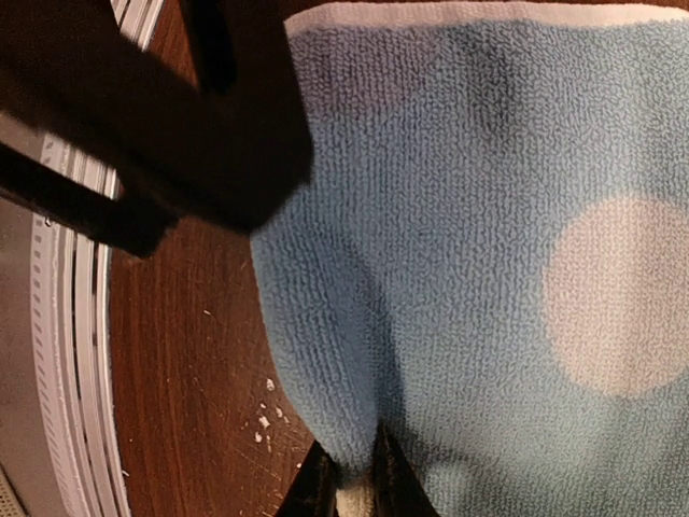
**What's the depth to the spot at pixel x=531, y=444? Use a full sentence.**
The camera is separated from the spot at pixel x=531, y=444 by 0.073 metres.

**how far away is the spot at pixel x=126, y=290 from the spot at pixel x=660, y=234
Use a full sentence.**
In the real scene, the spot at pixel x=660, y=234 and the spot at pixel x=126, y=290 are separated by 0.195 metres, point to point.

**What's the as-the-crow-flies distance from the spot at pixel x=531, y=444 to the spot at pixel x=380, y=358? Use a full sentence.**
Taking depth into account, the spot at pixel x=531, y=444 and the spot at pixel x=380, y=358 are 0.044 metres apart.

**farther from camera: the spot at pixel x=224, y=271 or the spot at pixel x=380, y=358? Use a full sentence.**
In terms of distance to the camera, between the spot at pixel x=224, y=271 and the spot at pixel x=380, y=358 the larger belongs to the spot at pixel x=224, y=271.

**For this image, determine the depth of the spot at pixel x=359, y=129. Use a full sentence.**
The camera sees the spot at pixel x=359, y=129 at a depth of 0.089 metres.

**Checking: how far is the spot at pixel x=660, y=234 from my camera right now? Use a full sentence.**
The spot at pixel x=660, y=234 appears at a camera distance of 0.060 metres.

